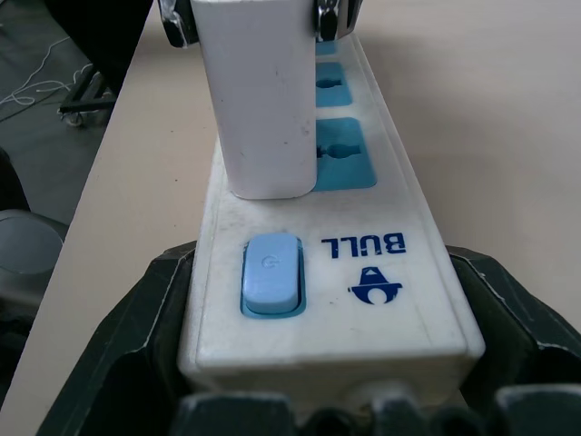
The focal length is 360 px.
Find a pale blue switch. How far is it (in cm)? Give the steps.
Pixel: (270, 290)
Opposite edges: (243, 273), (298, 273)
Span in pixels = 298 - 243 = 55 px
True span ≈ 1.1 cm
Distance = focal length × true span / span in pixels = 360 × 1.1 / 55 = 7.2 cm
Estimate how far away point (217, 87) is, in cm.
7.0
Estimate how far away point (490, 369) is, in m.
0.065
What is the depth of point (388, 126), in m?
0.103
